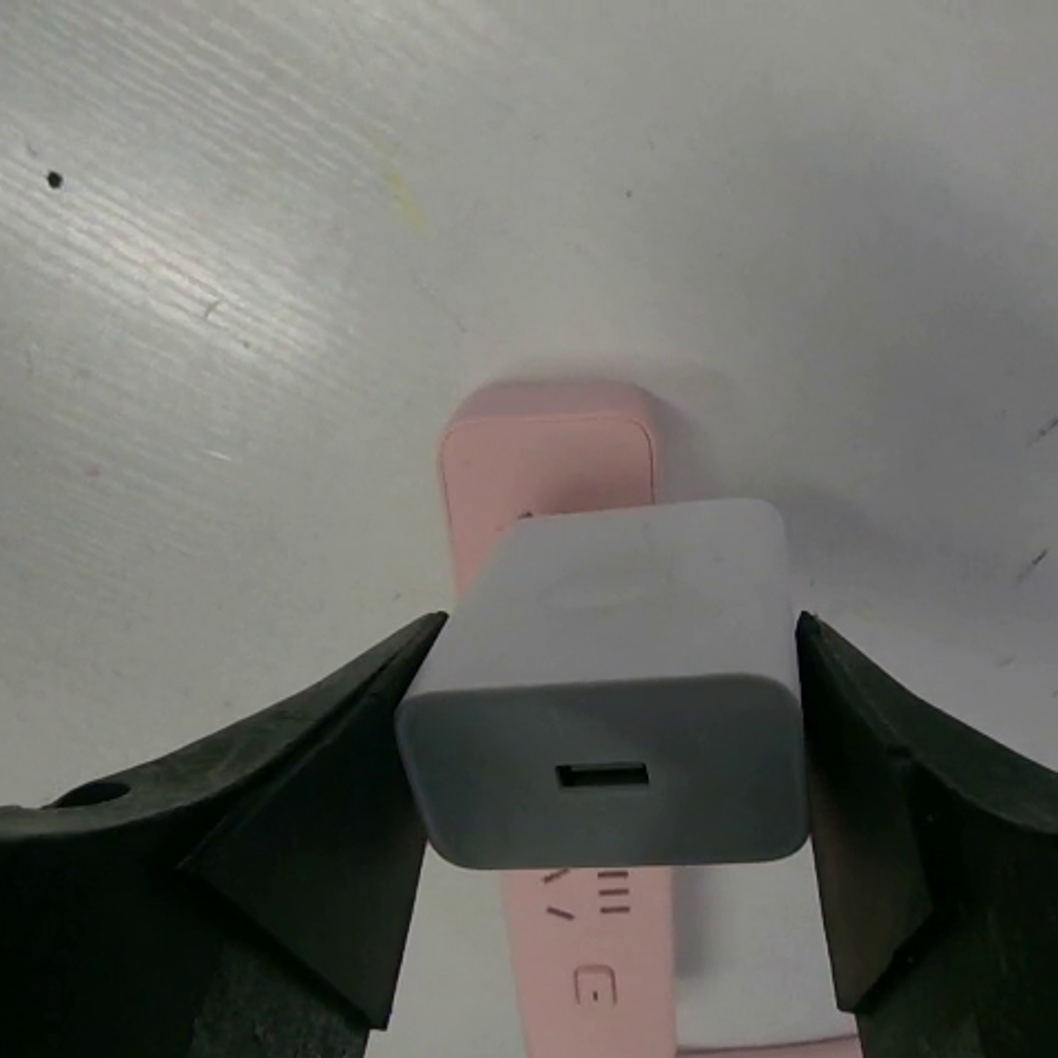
Camera directions only: what left/right, up/down and forward/back move takes the pink power strip at <527, 448> to the charger at <600, 709>? Use millimetres. Count right and down and forward as positive. Answer in JSON. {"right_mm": 18, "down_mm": 38, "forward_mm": -61}
Can you confirm whether the charger is wider than 100 mm? Answer in JSON. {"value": false}
